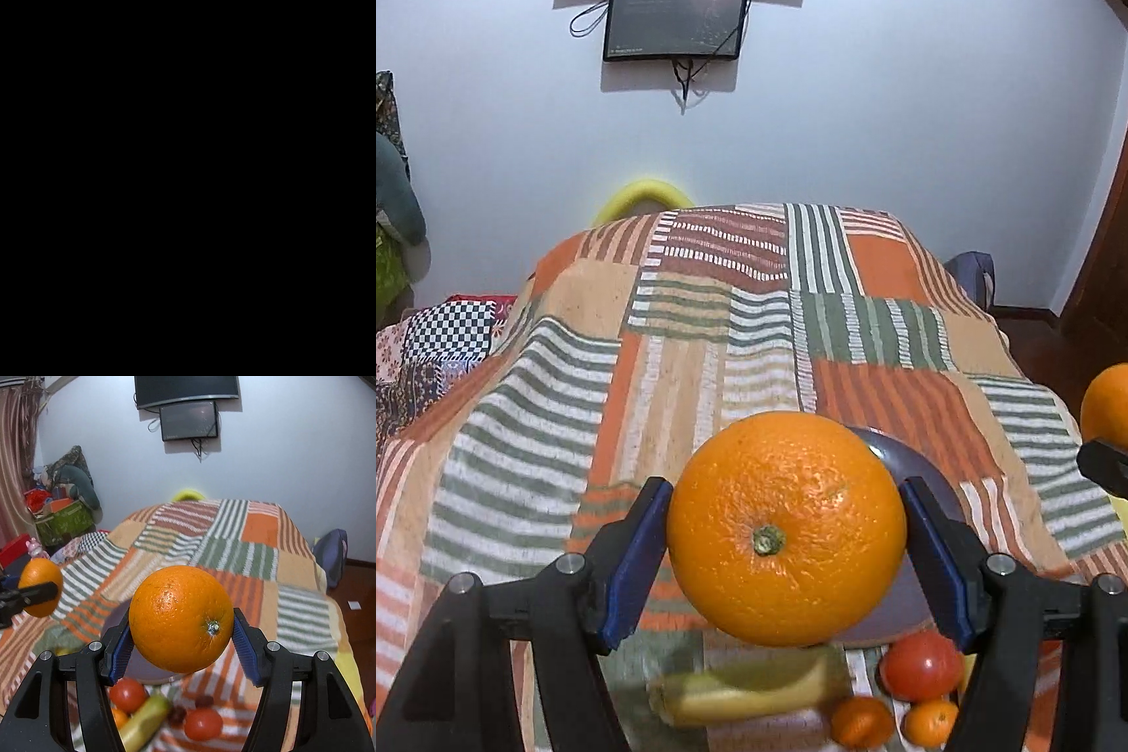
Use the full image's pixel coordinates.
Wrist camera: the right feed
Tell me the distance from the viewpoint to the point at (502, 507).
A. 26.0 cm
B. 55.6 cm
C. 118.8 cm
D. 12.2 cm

A

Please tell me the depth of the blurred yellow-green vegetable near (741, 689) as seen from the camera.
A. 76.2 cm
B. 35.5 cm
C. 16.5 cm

C

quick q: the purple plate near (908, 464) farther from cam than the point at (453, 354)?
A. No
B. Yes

A

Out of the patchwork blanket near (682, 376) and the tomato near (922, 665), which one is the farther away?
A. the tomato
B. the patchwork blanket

B

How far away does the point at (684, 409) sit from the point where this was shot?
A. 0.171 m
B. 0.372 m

B

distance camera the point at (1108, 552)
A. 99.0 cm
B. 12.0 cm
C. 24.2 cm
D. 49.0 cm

C

